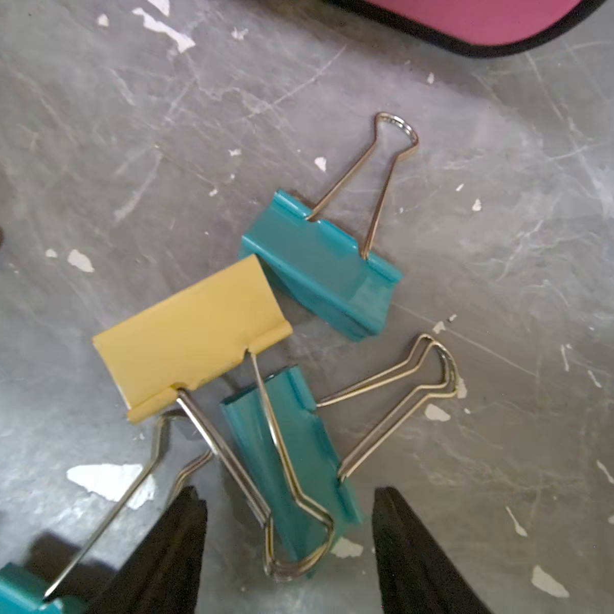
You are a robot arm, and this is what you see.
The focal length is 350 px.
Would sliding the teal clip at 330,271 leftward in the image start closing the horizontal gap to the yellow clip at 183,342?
Yes

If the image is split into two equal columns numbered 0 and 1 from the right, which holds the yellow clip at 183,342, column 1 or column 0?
Column 1

